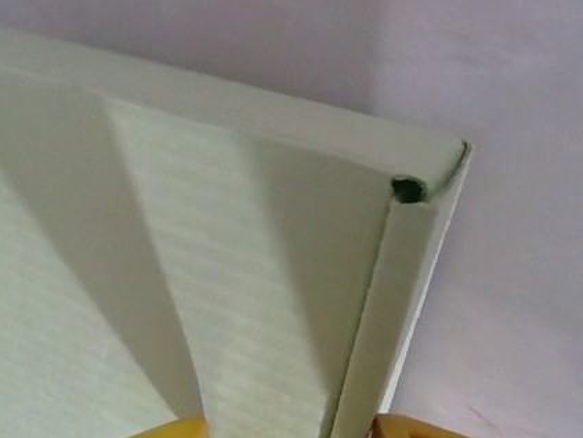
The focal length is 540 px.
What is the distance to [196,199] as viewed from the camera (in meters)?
0.082

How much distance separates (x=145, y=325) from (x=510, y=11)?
3.52 inches

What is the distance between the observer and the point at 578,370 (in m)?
0.111

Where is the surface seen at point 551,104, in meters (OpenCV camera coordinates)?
(0.050, -0.022, 0.105)

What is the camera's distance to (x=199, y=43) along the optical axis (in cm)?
13.9

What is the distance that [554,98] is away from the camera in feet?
0.344

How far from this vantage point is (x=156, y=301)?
8.9 centimetres

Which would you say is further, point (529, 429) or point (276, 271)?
point (529, 429)

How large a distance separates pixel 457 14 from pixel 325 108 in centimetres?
3.2

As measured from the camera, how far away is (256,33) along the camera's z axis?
13.1cm

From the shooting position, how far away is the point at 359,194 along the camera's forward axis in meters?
0.073

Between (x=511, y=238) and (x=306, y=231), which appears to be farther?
(x=511, y=238)

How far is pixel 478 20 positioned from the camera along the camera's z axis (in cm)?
10.9

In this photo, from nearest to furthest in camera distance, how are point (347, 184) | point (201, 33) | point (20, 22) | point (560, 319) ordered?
point (347, 184), point (560, 319), point (201, 33), point (20, 22)

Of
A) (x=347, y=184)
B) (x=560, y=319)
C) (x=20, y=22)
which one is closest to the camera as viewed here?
(x=347, y=184)

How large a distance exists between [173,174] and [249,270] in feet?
0.061

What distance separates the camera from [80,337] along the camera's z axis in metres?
0.099

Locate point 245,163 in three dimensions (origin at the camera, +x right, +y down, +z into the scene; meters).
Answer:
(-0.007, -0.008, 0.078)

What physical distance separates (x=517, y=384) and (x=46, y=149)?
106mm

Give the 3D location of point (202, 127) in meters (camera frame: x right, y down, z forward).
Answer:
(-0.013, -0.013, 0.080)

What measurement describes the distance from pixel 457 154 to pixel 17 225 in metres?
0.082

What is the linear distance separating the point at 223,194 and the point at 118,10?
3.74 inches

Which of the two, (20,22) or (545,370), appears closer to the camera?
(545,370)
